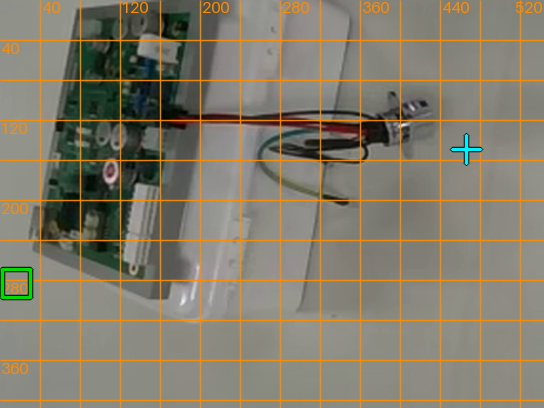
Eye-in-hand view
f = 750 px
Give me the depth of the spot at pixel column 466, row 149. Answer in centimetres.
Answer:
Approximately 50.5 cm.
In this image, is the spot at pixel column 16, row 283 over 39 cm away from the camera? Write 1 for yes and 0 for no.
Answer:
1
